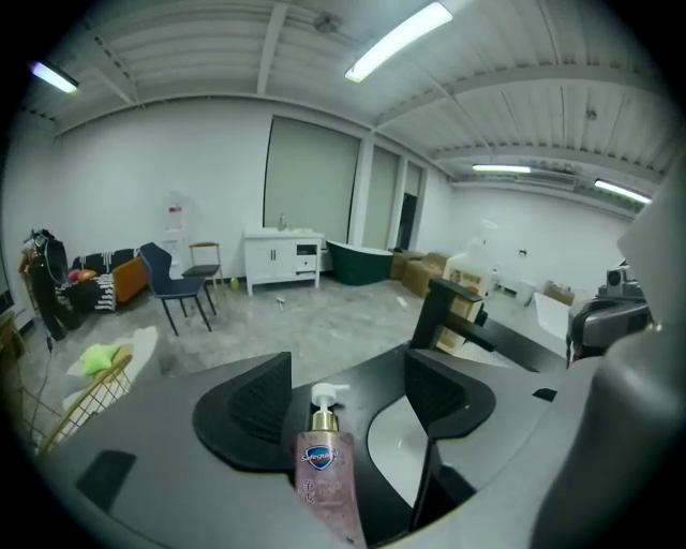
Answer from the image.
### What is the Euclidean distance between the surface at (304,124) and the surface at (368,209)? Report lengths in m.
1.90m.

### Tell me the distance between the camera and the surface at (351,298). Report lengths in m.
2.22m.

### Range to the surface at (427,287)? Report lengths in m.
2.41m.

